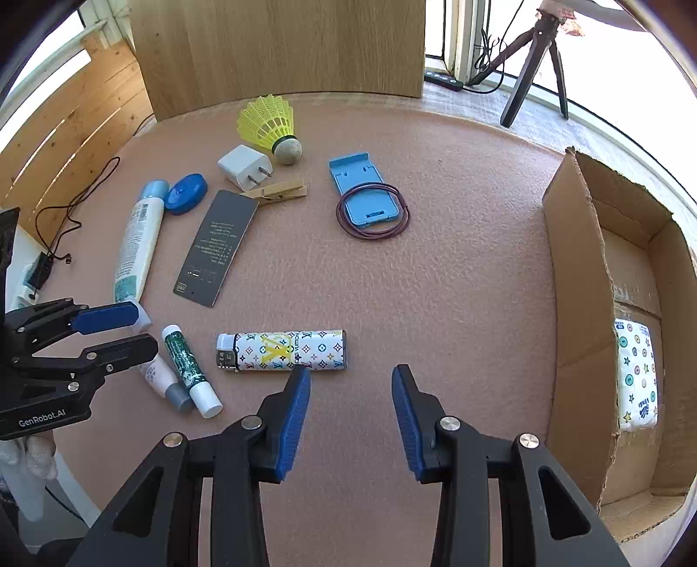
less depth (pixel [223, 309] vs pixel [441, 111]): Pixel [223, 309]
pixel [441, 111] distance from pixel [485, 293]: 24.5 centimetres
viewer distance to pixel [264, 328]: 16.5 centimetres
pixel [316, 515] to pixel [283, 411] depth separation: 3.5 centimetres
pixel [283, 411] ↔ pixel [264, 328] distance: 9.1 centimetres
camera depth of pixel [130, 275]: 17.5 centimetres
